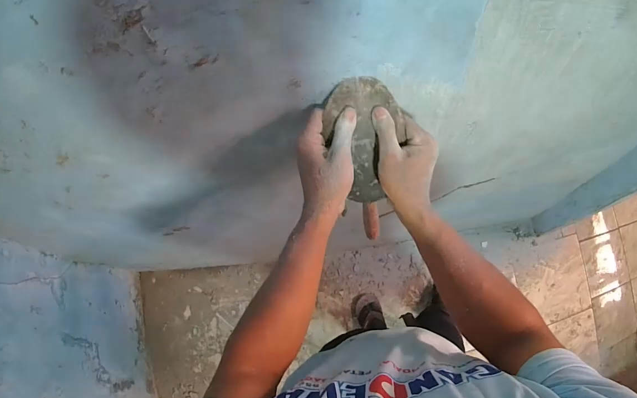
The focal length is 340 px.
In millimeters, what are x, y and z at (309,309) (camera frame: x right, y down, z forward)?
(-15, 140, 420)

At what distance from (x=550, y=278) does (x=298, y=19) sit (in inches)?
61.58

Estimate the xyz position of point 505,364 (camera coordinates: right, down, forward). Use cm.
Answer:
(21.8, 21.0, 33.7)

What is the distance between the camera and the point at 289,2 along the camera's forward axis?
0.902 ft

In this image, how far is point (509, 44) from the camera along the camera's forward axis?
1.096ft

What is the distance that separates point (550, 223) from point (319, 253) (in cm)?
126.4

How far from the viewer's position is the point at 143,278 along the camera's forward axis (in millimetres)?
1559

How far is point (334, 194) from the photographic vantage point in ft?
1.34

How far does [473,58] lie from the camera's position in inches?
14.21

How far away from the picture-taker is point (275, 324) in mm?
402

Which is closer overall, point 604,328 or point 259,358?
point 259,358

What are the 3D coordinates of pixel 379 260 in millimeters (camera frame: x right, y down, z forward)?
(265, 275, 1484)

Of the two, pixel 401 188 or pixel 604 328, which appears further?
pixel 604 328

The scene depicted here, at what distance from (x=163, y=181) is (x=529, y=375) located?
0.67m

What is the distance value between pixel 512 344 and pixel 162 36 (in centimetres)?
51.7

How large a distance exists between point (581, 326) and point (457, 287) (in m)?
1.41

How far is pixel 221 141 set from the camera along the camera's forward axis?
51.0 cm

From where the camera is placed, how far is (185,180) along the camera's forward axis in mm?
641

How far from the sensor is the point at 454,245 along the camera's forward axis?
1.290ft

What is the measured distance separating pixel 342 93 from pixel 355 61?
0.05 metres
